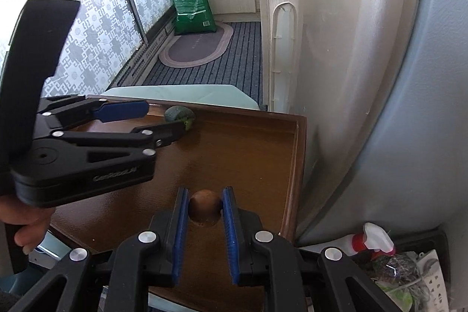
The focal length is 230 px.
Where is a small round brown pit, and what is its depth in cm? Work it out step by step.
Position in the image: (205, 206)
Opposite edges: (205, 189), (205, 226)
Span in the image = 226 - 189 = 37 px
Actual span: about 2.0 cm
Distance = focal length * actual span / span in the image = 230 * 2.0 / 37 = 12.4 cm
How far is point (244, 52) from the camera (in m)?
1.108
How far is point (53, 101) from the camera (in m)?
0.164
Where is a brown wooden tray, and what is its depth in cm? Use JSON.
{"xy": [265, 151], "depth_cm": 20.0}
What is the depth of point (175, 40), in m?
1.326
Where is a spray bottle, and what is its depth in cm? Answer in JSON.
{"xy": [378, 238], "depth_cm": 25.3}
